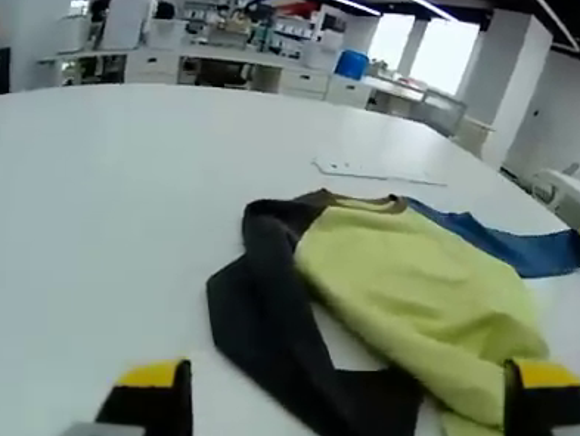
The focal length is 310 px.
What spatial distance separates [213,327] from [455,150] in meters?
1.03

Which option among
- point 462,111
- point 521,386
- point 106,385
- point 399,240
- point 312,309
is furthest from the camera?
point 462,111

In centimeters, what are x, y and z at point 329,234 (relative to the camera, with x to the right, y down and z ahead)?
(4.4, 1.8, 34.2)

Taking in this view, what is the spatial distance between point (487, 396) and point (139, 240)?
12.77 inches

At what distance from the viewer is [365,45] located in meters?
6.44

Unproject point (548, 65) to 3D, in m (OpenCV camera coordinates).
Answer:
(4.320, -2.801, 3.520)

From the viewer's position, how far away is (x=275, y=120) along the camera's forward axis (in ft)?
2.35

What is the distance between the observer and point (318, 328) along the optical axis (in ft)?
0.72

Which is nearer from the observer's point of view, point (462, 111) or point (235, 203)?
point (235, 203)

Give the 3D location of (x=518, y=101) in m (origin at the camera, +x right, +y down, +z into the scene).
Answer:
(3.330, -1.839, 3.493)

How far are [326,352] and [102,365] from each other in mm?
162

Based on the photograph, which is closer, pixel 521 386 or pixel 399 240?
pixel 521 386

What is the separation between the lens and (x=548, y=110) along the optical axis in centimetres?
366.0

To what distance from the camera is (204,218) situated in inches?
13.23

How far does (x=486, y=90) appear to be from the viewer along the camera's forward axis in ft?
11.99

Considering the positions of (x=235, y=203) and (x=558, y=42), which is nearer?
(x=235, y=203)

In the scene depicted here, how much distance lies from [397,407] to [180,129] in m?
0.56

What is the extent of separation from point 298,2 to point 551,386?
24.928 ft

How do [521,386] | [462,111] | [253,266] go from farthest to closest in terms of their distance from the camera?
1. [462,111]
2. [253,266]
3. [521,386]

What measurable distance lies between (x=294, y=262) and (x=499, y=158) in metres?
5.07

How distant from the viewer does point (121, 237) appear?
0.917 ft

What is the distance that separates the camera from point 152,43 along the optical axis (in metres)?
1.88

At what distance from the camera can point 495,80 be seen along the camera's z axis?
3493 millimetres
